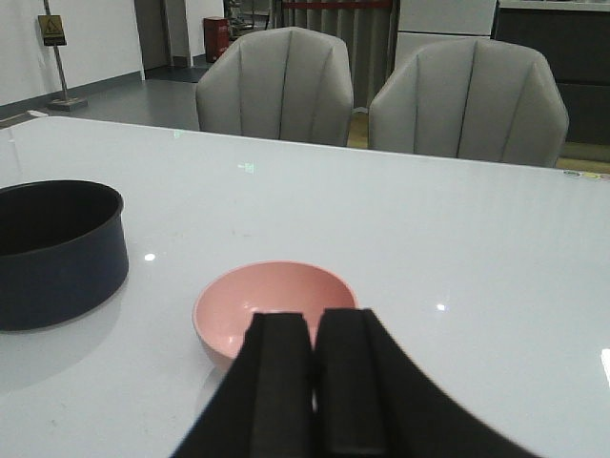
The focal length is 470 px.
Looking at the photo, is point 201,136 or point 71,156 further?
point 201,136

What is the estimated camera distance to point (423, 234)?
2.043ft

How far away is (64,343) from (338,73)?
3.481 ft

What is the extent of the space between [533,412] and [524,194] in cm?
45.5

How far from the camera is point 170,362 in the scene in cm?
40.7

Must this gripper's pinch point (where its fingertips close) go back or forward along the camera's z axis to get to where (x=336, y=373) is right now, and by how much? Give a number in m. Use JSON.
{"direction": "back", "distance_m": 0.032}

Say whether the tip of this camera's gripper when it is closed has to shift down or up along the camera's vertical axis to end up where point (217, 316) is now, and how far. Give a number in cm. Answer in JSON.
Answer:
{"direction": "down", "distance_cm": 5.1}

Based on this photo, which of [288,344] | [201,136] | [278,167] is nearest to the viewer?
[288,344]

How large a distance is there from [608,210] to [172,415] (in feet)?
2.182

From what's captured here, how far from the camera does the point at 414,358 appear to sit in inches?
16.39

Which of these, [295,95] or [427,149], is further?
[295,95]

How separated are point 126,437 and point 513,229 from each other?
52.7 cm

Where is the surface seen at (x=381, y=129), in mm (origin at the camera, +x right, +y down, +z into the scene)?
(210, -234, 1239)

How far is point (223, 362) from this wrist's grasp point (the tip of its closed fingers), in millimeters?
240

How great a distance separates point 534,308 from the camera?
1.585 ft

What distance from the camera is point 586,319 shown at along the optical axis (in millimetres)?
470

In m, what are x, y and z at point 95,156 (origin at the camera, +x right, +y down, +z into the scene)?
(-0.382, -0.115, 0.874)

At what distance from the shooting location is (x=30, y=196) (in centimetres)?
53.3

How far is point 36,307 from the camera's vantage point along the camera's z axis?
0.431 metres

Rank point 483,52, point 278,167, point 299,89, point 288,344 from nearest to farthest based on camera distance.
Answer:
point 288,344, point 278,167, point 483,52, point 299,89

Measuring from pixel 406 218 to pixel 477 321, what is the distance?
0.223 metres

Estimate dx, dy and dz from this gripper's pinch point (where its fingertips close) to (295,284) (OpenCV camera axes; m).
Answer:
(-0.009, 0.030, 0.322)

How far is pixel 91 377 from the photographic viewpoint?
39.1cm

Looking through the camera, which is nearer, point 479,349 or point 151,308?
point 479,349

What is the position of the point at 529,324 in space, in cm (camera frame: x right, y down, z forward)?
(22.1, 10.3, 46.0)

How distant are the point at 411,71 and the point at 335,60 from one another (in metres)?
0.219

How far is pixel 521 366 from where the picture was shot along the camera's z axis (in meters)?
0.409
